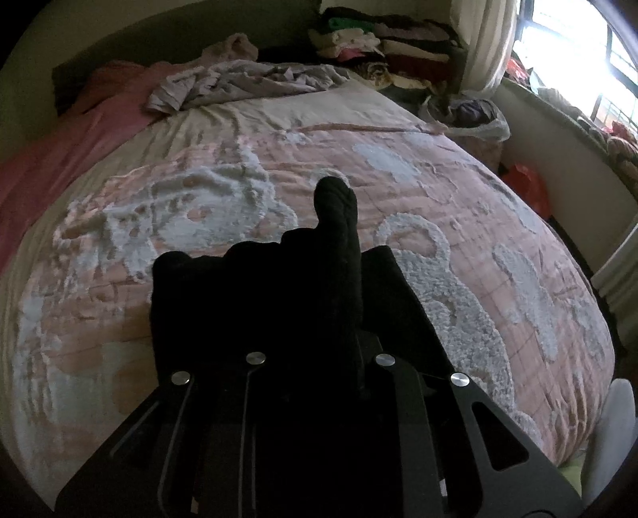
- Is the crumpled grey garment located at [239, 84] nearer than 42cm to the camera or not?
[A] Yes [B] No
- B
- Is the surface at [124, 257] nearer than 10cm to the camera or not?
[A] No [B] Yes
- A
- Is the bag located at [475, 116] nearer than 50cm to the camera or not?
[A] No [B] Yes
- A
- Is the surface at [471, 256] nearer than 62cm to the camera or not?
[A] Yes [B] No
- A
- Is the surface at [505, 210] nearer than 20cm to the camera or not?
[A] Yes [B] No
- B
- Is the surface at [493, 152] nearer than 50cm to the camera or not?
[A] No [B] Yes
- A
